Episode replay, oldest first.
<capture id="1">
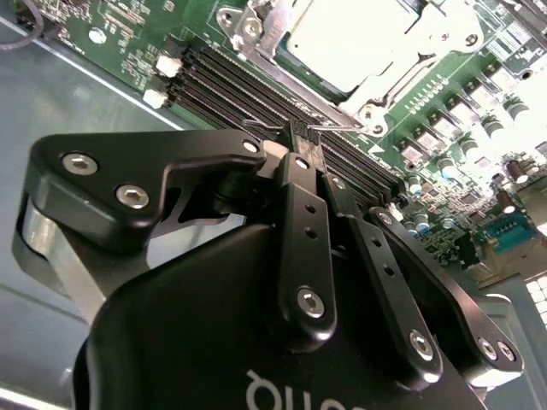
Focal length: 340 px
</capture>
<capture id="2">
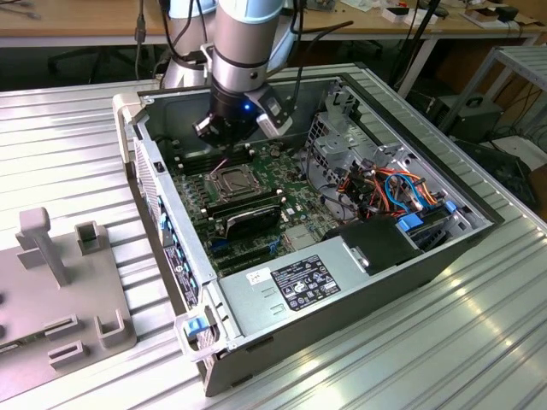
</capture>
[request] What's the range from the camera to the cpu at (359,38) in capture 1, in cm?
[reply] 14.9
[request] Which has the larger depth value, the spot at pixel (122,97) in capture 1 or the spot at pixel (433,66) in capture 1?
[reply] spot at pixel (122,97) in capture 1
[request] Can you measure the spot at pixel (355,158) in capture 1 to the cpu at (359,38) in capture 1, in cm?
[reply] 6.7
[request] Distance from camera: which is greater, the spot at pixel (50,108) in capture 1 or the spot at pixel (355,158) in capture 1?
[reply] spot at pixel (355,158) in capture 1
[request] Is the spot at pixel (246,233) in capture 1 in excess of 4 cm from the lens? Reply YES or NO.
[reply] YES
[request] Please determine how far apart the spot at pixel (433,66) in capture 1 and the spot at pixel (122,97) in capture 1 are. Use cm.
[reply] 16.0
